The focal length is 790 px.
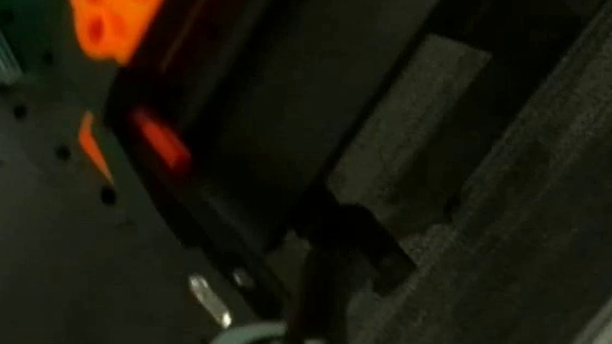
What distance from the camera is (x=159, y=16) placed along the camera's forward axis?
0.857ft

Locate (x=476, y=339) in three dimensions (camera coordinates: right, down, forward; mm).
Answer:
(247, 243, 1132)

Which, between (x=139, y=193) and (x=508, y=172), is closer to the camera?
(x=139, y=193)

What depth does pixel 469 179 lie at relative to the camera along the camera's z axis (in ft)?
3.607

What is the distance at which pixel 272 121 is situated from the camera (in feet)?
0.969

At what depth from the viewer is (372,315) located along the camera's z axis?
1207 mm

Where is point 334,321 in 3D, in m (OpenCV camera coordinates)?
(0.005, 0.024, 0.130)

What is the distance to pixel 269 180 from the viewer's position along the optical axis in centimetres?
29.9

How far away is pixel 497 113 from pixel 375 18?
81.6cm

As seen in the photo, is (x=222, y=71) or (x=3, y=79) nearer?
(x=222, y=71)

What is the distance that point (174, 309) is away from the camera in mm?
326

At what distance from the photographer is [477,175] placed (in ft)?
3.599

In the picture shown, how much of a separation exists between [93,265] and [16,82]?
7.8 centimetres

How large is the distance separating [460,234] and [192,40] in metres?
0.894

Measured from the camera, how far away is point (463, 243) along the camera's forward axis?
112.3 centimetres

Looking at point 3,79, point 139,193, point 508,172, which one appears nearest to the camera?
point 139,193

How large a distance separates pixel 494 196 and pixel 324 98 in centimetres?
84.7

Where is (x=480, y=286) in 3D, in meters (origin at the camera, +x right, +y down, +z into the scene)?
(0.250, 0.164, 1.119)

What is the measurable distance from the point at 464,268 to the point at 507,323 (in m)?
0.099

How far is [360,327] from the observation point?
1219 millimetres

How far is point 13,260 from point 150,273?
6.5cm

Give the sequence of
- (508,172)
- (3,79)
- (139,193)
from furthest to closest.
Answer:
(508,172) → (3,79) → (139,193)

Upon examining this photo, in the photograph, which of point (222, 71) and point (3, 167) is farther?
point (3, 167)
